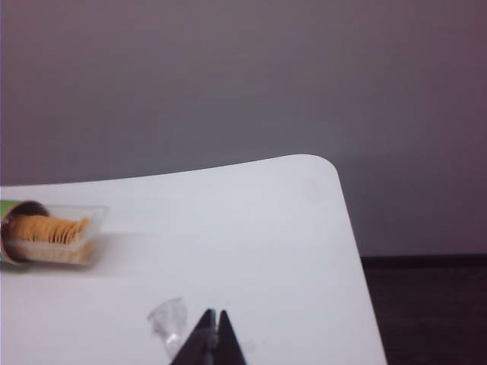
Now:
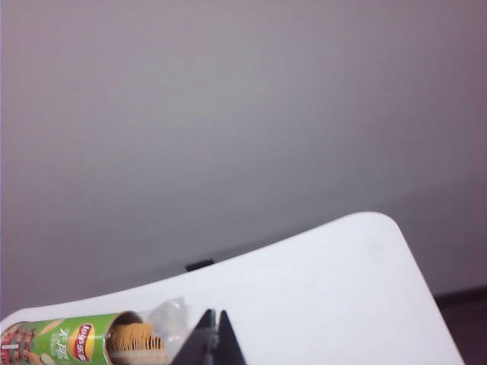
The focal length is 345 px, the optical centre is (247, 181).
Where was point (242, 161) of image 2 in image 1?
[193, 83]
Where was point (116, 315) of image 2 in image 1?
[18, 203]
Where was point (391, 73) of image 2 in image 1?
[365, 27]
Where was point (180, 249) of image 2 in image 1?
[107, 164]
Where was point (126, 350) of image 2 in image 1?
[25, 240]
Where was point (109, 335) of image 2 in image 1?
[6, 221]
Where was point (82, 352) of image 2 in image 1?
out of view
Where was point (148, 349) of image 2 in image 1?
[51, 243]
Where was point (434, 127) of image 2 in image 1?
[388, 95]
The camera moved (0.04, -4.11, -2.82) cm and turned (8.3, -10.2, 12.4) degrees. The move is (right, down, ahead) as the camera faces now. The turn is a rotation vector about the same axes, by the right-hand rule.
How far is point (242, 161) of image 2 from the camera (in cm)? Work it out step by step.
In image 1: (193, 83)
Lens distortion: small
Corrected for the turn = (193, 83) rotated by (-8.3, 10.2, -12.4) degrees = (242, 143)
Disparity in y = 143 - 161 = -18 px
Pixels from centre = 143 - 181 = -38 px
Depth = (focal length × move down - pixels from centre × move ahead) / disparity = (345 × (-4.11) - (-38) × (-2.82)) / (-18) = (-1417.95 - 107.16) / (-18) = -1525.11 / (-18) = 84.7 cm
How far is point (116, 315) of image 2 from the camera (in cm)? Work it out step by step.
In image 1: (18, 203)
Lens distortion: small
Corrected for the turn = (18, 203) rotated by (-8.3, 10.2, -12.4) degrees = (107, 289)
Disparity in y = 289 - 315 = -26 px
Pixels from centre = 289 - 181 = 108 px
Depth = (focal length × move down - pixels from centre × move ahead) / disparity = (345 × (-4.11) - 108 × (-2.82)) / (-26) = (-1417.95 - (-304.56)) / (-26) = -1113.39 / (-26) = 42.8 cm
